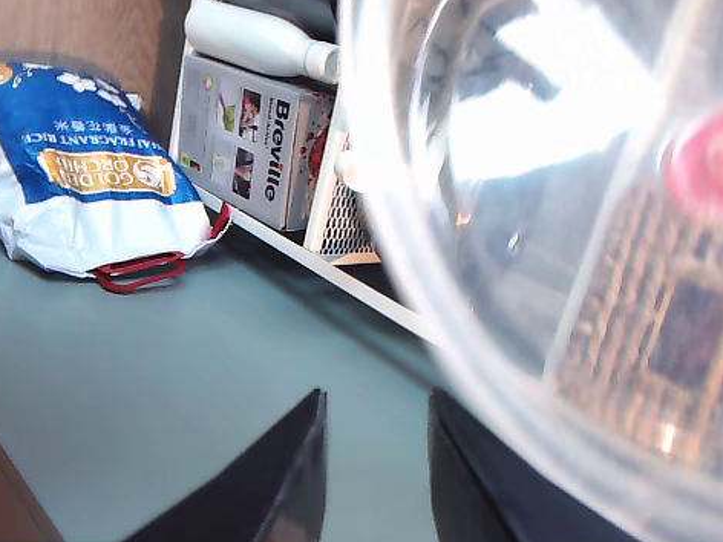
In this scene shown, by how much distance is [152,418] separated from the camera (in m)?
0.574

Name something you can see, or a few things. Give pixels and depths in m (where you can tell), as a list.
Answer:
- rice bag [66, 170]: 0.842 m
- box [258, 140]: 0.887 m
- lid [631, 201]

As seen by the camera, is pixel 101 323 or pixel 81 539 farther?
pixel 101 323

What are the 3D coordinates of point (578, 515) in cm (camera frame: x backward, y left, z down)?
(-8.6, -2.7, 3.0)

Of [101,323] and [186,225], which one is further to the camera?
[186,225]

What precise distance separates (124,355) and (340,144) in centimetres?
32.4

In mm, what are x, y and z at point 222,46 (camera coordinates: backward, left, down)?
(-927, 184, -299)

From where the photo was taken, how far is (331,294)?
90.6 centimetres

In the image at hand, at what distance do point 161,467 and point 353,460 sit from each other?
151mm

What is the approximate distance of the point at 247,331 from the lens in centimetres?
75.8

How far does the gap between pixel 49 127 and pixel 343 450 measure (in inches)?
22.50

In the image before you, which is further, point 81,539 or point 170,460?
point 170,460

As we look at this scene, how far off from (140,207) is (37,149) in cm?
13.4

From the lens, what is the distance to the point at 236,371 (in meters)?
0.675

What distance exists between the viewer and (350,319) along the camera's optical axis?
2.777 ft

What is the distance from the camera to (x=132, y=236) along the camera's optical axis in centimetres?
83.2

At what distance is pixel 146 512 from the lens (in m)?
0.476

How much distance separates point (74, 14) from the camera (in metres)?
1.028
